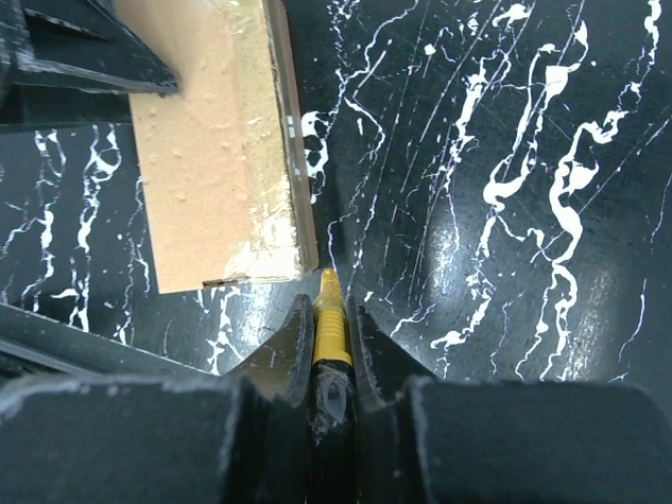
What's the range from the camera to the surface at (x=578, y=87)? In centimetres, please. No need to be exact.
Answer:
about 25 centimetres
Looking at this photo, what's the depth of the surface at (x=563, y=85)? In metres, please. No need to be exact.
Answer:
about 0.25 metres
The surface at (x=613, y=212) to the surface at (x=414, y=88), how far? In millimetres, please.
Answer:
about 147 millimetres
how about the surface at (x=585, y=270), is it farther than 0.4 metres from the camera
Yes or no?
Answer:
no
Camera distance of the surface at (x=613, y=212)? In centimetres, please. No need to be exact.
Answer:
about 25 centimetres
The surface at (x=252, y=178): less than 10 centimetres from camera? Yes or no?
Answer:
no
